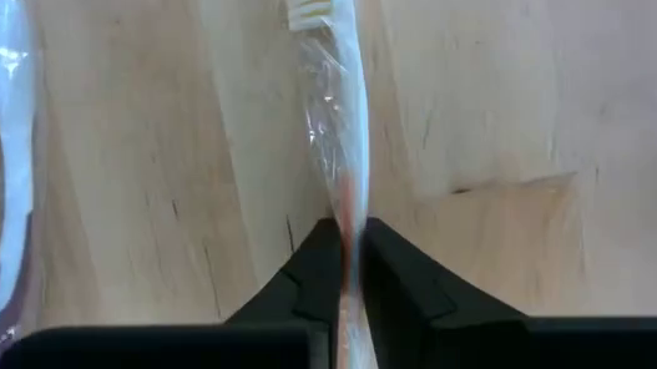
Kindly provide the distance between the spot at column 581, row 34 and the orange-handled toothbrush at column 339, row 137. 6.5 cm
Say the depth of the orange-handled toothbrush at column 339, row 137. 9.6 cm
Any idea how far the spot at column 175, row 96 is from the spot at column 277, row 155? 3.0 cm
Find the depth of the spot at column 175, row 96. 10.0 cm
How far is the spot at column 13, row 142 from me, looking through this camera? 9.3 cm
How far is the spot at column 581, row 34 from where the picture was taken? 10.0 cm
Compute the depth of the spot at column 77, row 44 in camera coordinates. 9.7 cm
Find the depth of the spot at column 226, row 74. 9.5 cm
